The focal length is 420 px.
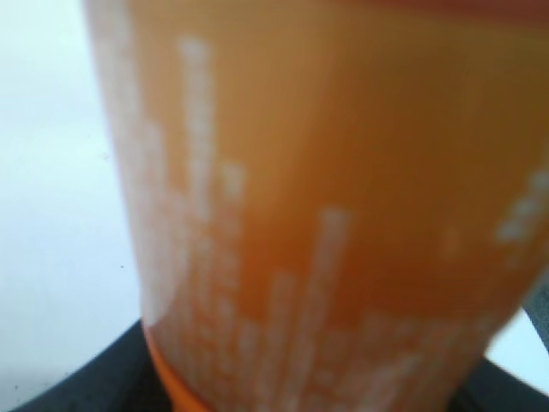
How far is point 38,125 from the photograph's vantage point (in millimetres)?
245

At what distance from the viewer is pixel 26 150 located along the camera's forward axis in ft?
0.754

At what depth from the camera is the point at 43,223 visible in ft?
0.659

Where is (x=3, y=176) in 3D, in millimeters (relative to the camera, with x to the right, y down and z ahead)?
(-138, -9, 215)

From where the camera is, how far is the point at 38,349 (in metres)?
0.162

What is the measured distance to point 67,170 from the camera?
8.95 inches

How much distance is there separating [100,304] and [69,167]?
8.6 cm

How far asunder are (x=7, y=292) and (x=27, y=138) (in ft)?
0.319

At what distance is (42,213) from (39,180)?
23 mm

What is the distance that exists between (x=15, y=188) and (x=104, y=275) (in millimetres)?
69

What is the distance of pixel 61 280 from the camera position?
183 millimetres

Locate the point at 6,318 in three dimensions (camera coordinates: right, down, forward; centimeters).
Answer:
(-10.7, 4.9, 16.8)

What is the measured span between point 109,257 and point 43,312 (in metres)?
0.035

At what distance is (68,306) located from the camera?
176 millimetres

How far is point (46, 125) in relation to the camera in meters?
0.247

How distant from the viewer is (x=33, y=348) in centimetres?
16.2

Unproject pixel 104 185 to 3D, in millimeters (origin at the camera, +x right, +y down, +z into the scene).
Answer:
(-92, -4, 226)
